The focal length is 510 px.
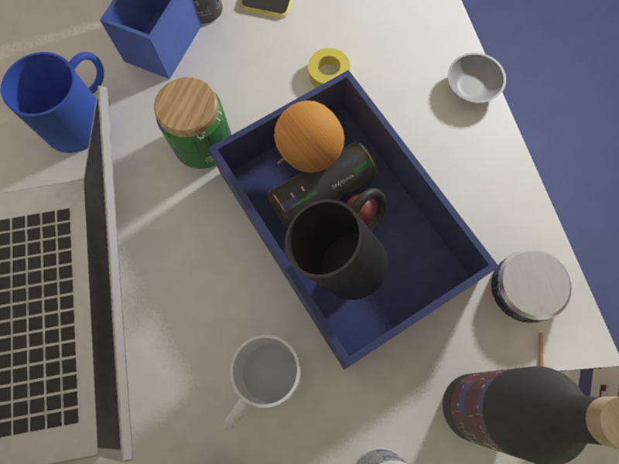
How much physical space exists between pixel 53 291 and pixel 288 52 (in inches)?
17.71

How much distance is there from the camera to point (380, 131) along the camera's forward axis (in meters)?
0.633

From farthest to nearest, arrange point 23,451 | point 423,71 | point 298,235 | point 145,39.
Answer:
point 423,71 > point 145,39 > point 23,451 > point 298,235

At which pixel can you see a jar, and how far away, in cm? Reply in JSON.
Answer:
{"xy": [191, 120], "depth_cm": 59.0}

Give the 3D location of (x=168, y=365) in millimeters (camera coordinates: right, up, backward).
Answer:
(-168, -159, -608)

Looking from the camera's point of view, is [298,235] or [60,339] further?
[60,339]

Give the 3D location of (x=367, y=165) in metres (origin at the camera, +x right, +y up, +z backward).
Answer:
(0.071, 0.081, -0.625)

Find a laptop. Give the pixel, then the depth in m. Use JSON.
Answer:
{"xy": [63, 317], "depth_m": 0.613}

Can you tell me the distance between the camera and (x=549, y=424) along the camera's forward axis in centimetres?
36.4

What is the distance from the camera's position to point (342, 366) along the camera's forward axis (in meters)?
0.597

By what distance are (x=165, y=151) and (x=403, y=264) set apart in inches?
13.77

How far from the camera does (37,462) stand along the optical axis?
22.32 inches

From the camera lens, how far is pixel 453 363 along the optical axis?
0.604 m

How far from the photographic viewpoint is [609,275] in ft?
4.446

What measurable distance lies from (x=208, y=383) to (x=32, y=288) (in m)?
0.247

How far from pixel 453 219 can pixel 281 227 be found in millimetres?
212

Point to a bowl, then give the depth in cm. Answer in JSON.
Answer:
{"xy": [477, 77], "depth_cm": 71.4}

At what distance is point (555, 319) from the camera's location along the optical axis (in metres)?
0.617

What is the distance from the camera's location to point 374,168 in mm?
631

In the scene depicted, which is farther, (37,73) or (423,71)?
(423,71)
